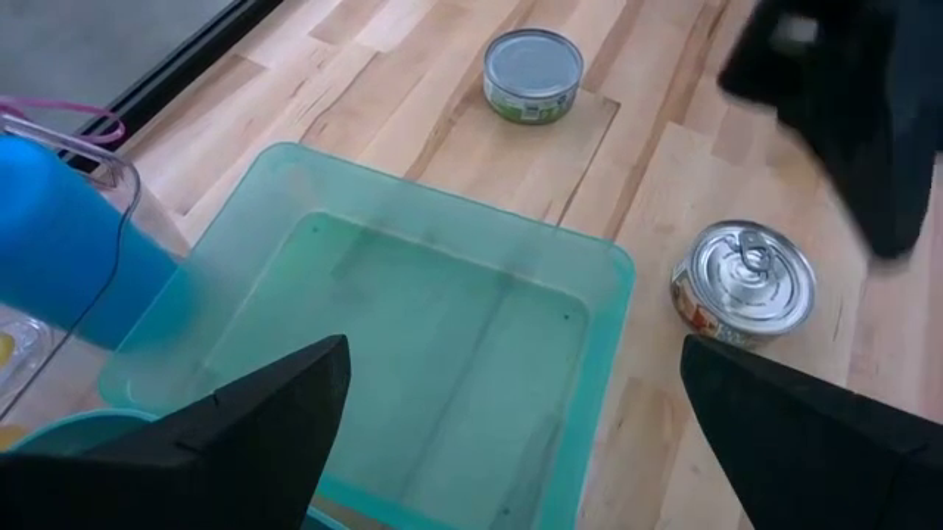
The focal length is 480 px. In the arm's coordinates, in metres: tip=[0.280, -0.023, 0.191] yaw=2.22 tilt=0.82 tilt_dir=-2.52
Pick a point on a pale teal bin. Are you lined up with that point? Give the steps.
Pale teal bin: at (473, 295)
Going straight down, the gripper lands at: (484, 453)
Offset right in the image ≈ -0.007 m
Offset up in the image ≈ 0.107 m
Image right, in the arm's axes = (cos(yaw), sin(yaw)) = (cos(2.22), sin(2.22)) = (-0.605, 0.797)
Image up, in the arm's axes = (-sin(yaw), cos(yaw)) = (-0.797, -0.605)
Move = offset right × image right + offset up × image up = -0.007 × (-0.605, 0.797) + 0.107 × (-0.797, -0.605) = (-0.081, -0.070) m
Target = tip + move = (0.280, -0.023) + (-0.081, -0.070) = (0.199, -0.093) m
Distance to move = √((-0.081)² + (-0.070)²) = 0.107 m
Lined up (within 0.02 m)? 0.107 ≥ 0.02, so no
